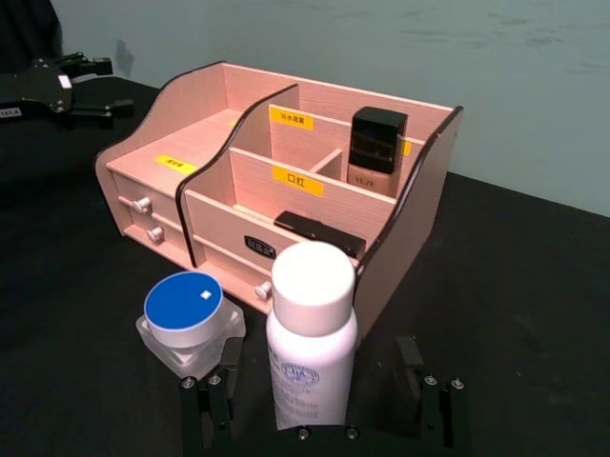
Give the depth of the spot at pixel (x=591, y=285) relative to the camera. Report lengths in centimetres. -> 34
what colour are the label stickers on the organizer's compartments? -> The compartment stickers are yellow-orange.
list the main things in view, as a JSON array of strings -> ["wooden desktop organizer", "white bottle", "jar with a round lid", "black-capped item in the organizer", "flat black item in the organizer", "robot grippers", "dark tabletop", "wall"]
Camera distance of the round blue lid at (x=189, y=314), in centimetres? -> 25
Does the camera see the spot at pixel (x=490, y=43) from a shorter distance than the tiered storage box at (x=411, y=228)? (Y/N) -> N
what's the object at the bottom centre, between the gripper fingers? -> It's a white bottle with a white cap.
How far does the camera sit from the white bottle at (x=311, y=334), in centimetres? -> 16
